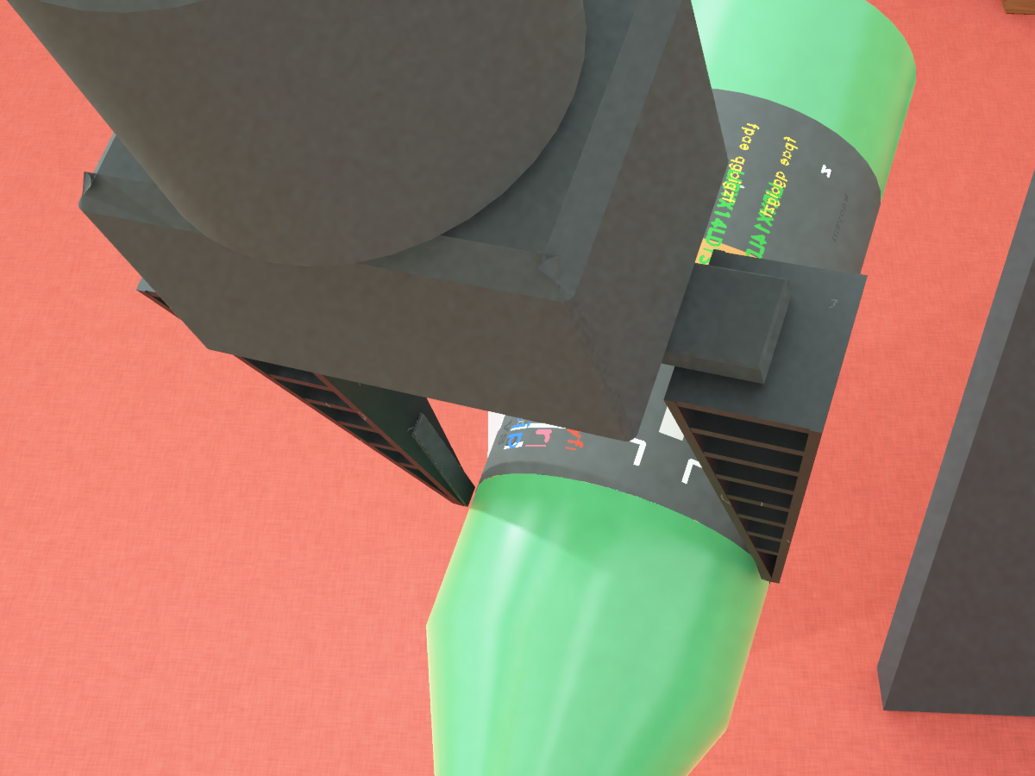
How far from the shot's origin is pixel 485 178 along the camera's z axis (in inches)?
8.06

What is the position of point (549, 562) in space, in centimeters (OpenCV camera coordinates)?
(0.7, 3.9, 35.4)

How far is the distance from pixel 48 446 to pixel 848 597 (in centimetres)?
80.7

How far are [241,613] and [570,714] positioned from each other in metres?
1.16

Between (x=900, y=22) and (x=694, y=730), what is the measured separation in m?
1.98

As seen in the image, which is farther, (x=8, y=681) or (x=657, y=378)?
(x=8, y=681)

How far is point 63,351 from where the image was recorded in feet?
5.58

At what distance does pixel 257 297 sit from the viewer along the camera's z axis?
0.800 feet

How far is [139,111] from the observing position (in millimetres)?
186

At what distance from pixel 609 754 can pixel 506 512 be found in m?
0.06

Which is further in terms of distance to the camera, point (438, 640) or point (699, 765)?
point (699, 765)

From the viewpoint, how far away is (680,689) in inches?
13.81

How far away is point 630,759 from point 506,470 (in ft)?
0.24

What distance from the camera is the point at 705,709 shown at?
1.171 feet

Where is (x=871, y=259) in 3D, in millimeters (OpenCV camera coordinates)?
(410, -149, 1835)

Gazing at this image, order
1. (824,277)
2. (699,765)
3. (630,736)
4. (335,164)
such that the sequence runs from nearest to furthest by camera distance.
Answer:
(335,164), (824,277), (630,736), (699,765)

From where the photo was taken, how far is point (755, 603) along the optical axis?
0.37 meters

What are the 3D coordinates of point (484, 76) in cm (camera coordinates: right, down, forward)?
(-0.4, -3.8, 19.2)

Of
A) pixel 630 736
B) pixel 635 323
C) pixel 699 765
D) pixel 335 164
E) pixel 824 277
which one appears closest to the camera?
pixel 335 164

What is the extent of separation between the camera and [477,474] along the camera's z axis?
159.1 cm

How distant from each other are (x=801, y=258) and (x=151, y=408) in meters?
1.34

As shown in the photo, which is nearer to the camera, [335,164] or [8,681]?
[335,164]

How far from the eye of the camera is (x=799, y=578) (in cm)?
150.7
